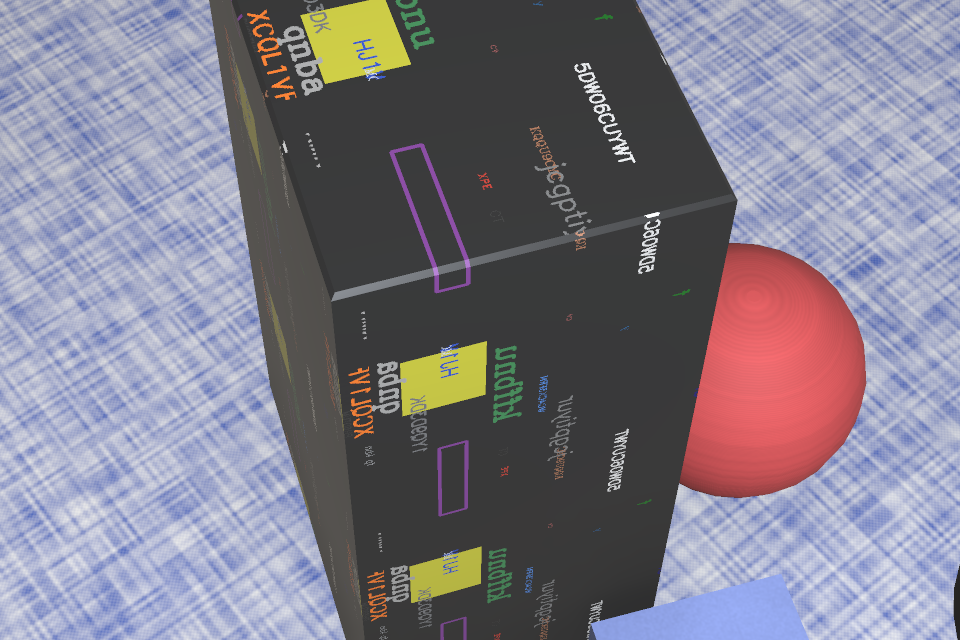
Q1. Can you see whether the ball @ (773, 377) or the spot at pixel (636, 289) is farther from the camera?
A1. The ball @ (773, 377)

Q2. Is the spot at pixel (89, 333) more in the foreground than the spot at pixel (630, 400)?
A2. No

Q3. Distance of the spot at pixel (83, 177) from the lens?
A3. Approximately 465 mm

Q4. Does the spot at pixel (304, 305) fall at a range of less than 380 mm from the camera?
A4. Yes

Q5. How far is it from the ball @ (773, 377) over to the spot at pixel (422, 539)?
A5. Approximately 95 mm

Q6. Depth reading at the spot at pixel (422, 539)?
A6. Approximately 313 mm

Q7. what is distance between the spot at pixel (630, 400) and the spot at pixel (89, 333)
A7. Approximately 185 mm

